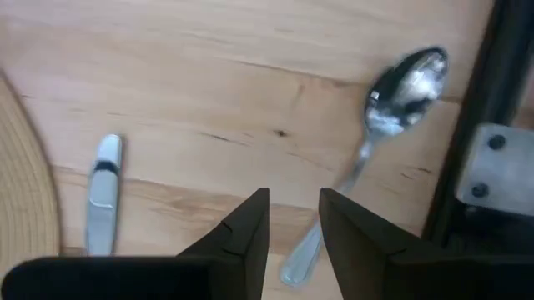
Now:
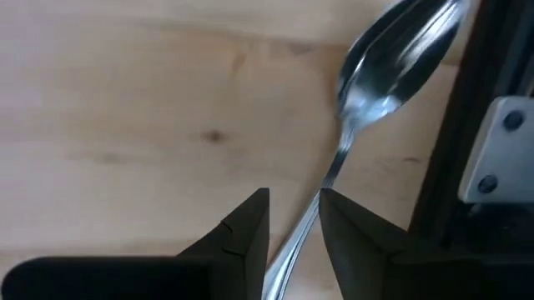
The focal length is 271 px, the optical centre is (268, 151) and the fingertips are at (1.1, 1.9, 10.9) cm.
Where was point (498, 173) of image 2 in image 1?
[488, 183]
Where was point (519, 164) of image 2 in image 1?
[507, 178]
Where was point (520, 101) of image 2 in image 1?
[500, 128]
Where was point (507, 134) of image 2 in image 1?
[493, 153]
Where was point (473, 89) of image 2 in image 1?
[468, 119]
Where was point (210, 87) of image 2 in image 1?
[281, 103]
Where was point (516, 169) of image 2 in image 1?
[504, 181]
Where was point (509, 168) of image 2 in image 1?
[498, 180]
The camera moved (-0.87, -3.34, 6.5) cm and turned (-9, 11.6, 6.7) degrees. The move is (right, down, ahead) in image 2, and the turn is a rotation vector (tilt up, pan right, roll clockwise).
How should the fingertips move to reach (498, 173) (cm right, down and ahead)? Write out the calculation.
Same point in image 1: (488, 183)
Lens distortion: small
Without the rotation = (488, 183) rotated by (9, -11.6, -6.7) degrees = (409, 119)
Shift in x = 409 - 498 = -89 px
Pixels from centre = 409 - 268 = 141 px
Depth = (focal length * move right - pixels from centre * move ahead) / shift = (271 * (-0.87) - 141 * 6.5) / (-89) = (-235.77 - 916.5) / (-89) = -1152.27 / (-89) = 12.9 cm
Right of the camera ~ 11.1 cm
Down from the camera ~ 1.1 cm
From the fingertips = (right, down, depth) - fingertips = (11.1, 1.1, 12.9) - (1.1, 1.9, 10.9) = (10.0, -0.8, 2.0) cm
Between the fingers? no
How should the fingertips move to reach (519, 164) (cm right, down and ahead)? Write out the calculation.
Same point in image 1: (507, 178)
Lens distortion: small
Without the rotation = (507, 178) rotated by (9, -11.6, -6.7) degrees = (423, 113)
Shift in x = 423 - 519 = -96 px
Pixels from centre = 423 - 268 = 155 px
Depth = (focal length * move right - pixels from centre * move ahead) / shift = (271 * (-0.87) - 155 * 6.5) / (-96) = (-235.77 - 1007.5) / (-96) = -1243.27 / (-96) = 13.0 cm
Right of the camera ~ 12.2 cm
Down from the camera ~ 0.6 cm
From the fingertips = (right, down, depth) - fingertips = (12.2, 0.6, 13.0) - (1.1, 1.9, 10.9) = (11.1, -1.3, 2.1) cm
Between the fingers? no
